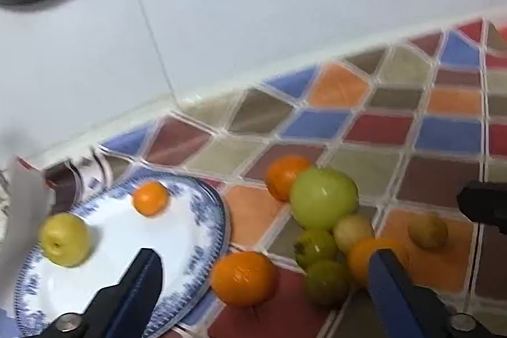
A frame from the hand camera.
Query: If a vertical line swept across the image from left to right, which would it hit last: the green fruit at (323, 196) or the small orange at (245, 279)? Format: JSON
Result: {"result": "the green fruit"}
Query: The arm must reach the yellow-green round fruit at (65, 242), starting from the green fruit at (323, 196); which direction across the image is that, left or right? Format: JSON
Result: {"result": "left"}
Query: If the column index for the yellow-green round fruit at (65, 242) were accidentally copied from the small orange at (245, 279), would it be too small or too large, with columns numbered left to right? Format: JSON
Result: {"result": "too large"}
